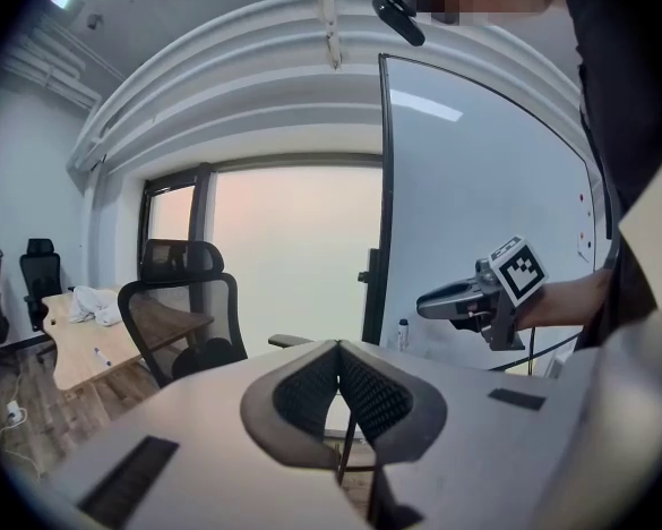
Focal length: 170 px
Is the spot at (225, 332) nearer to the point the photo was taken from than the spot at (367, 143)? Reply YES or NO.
YES

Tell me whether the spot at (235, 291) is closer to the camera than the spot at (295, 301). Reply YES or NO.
YES

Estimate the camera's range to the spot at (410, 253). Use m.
0.32

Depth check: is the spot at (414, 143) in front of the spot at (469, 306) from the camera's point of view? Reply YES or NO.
NO

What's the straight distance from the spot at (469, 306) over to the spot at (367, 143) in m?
0.99

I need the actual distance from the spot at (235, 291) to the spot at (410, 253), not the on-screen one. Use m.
0.80

